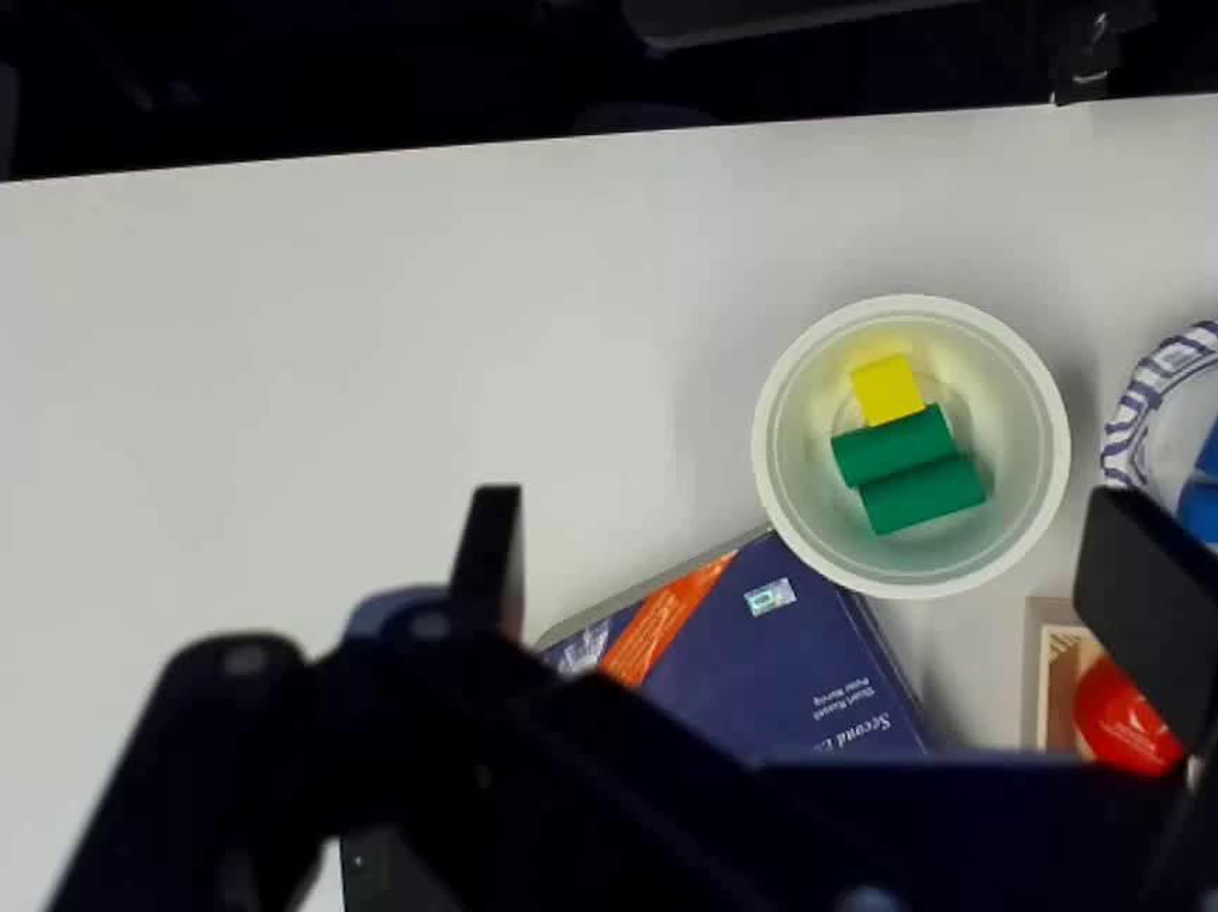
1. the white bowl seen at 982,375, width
Approximately 155mm.
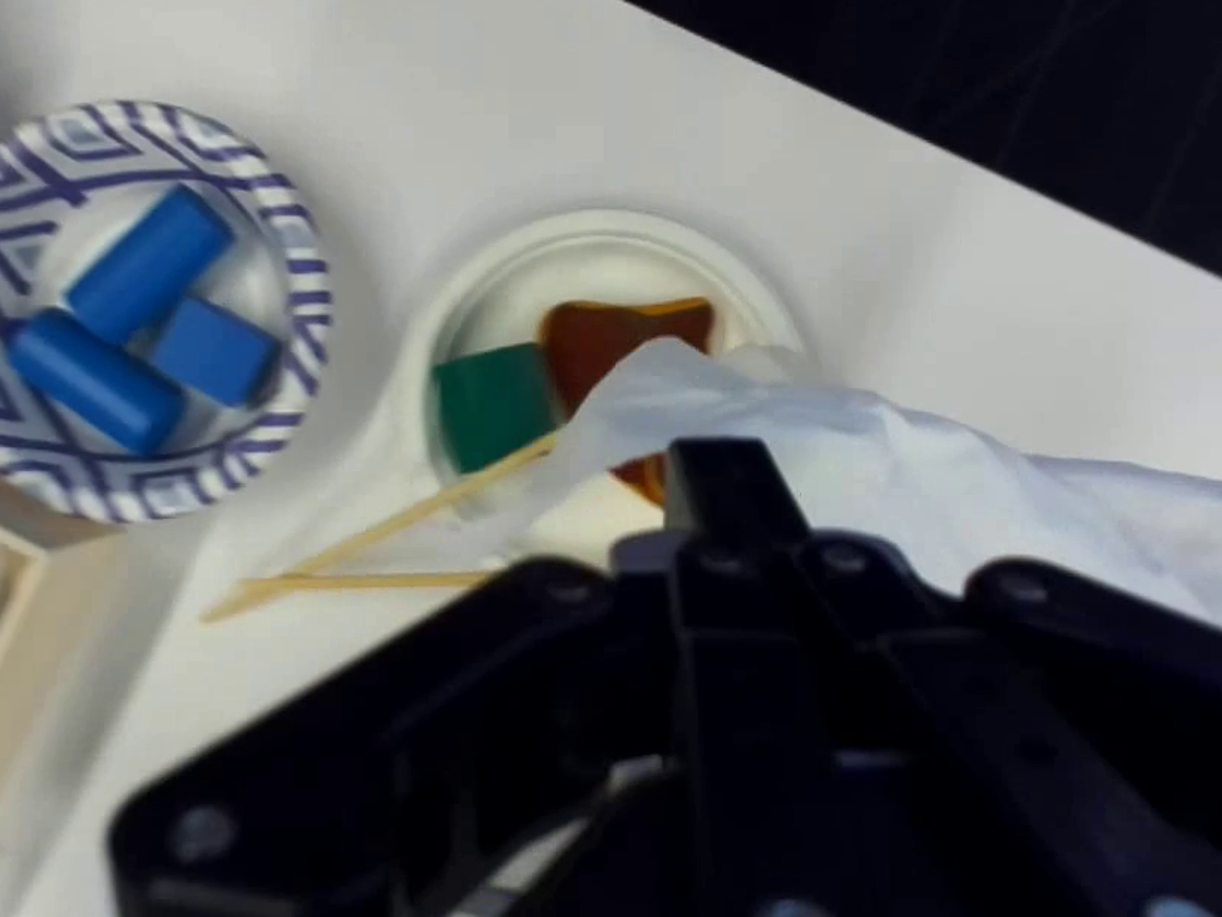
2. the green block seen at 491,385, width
Approximately 40mm.
